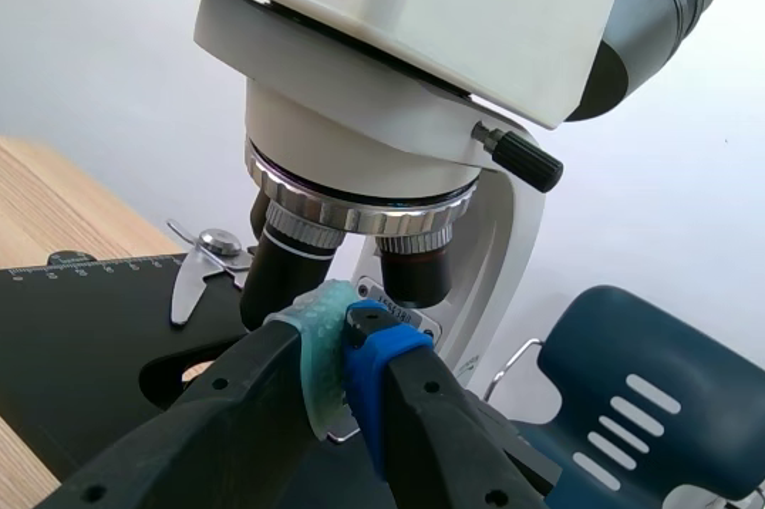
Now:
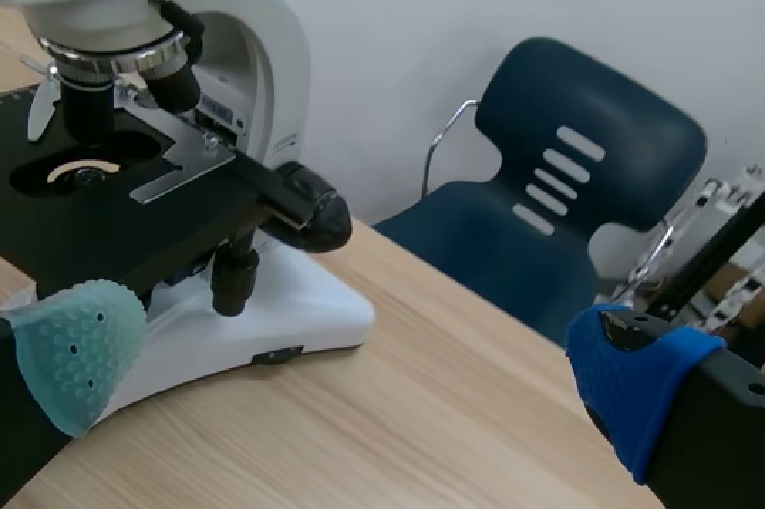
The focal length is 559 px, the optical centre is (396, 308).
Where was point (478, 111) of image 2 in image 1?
[542, 351]
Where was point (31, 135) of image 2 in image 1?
[176, 316]
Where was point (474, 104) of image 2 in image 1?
[538, 343]
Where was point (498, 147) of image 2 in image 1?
[559, 389]
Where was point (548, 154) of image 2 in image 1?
[616, 401]
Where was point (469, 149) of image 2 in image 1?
[529, 390]
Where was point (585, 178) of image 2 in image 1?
[658, 431]
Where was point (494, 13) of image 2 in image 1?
[560, 261]
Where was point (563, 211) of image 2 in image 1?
[632, 465]
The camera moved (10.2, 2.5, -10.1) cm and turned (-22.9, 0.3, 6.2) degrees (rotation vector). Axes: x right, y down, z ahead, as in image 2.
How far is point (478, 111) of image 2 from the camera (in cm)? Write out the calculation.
Same point in image 1: (542, 351)
Lens distortion: small
With the camera's turn undone = (542, 351) rotated by (22.9, -0.3, -6.2) degrees = (538, 104)
Disparity in x = 538 - 478 = 60 px
Pixels from centre = 538 - 396 = 142 px
Depth = (focal length * move right - pixels from centre * move ahead) / disparity = (559 * 10.2 - 142 * (-10.1)) / 60 = (5701.8 - (-1434.2)) / 60 = 7136 / 60 = 118.9 cm
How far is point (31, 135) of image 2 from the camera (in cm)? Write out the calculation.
Same point in image 1: (176, 316)
Lens distortion: small
With the camera's turn undone = (176, 316) rotated by (22.9, -0.3, -6.2) degrees = (147, 108)
Disparity in x = 147 - 31 = 116 px
Pixels from centre = 147 - 396 = -249 px
Depth = (focal length * move right - pixels from centre * move ahead) / disparity = (559 * 10.2 - (-249) * (-10.1)) / 116 = (5701.8 - 2514.9) / 116 = 3186.9 / 116 = 27.5 cm
